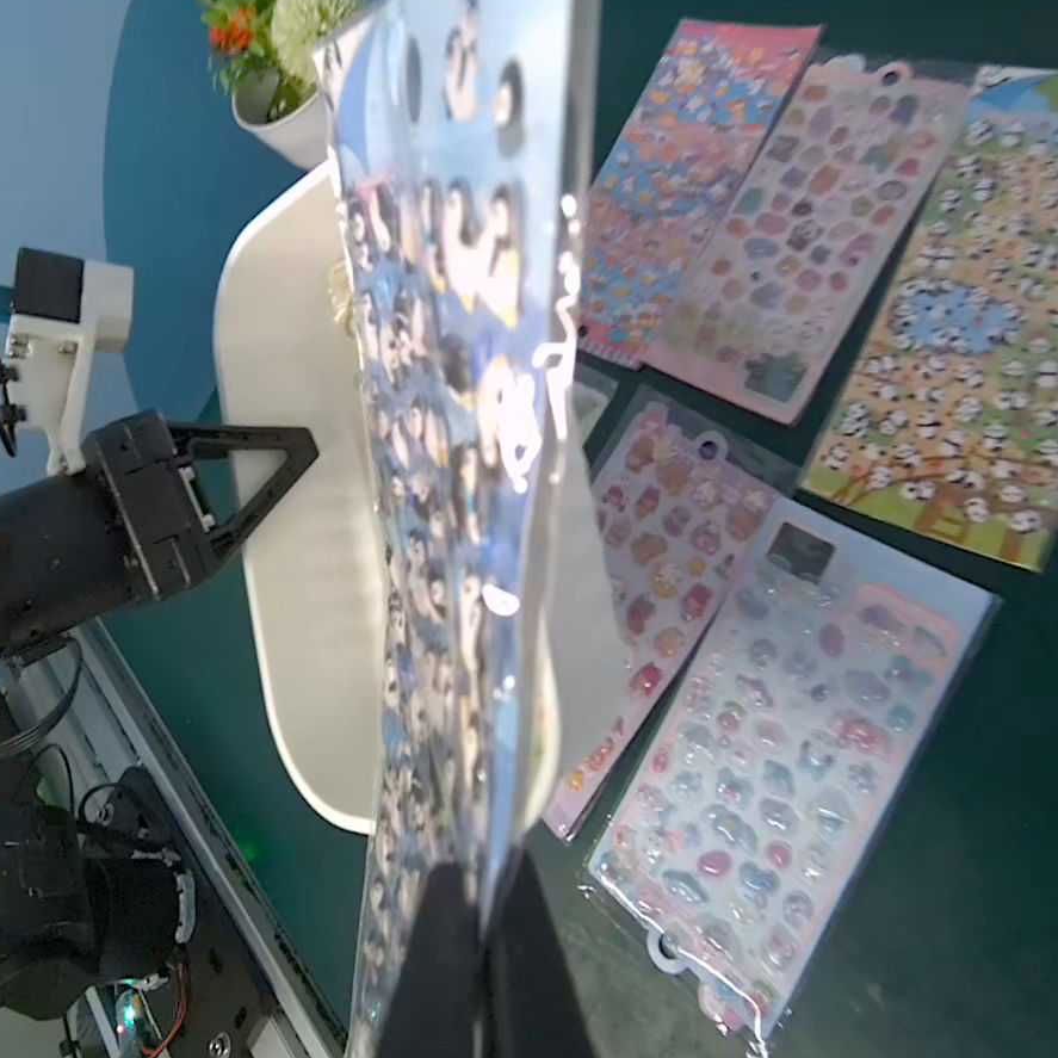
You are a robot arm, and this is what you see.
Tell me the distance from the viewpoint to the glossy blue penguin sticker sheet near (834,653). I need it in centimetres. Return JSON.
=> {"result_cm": 35.6}
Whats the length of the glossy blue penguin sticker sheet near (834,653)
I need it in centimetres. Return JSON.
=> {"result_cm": 19.8}
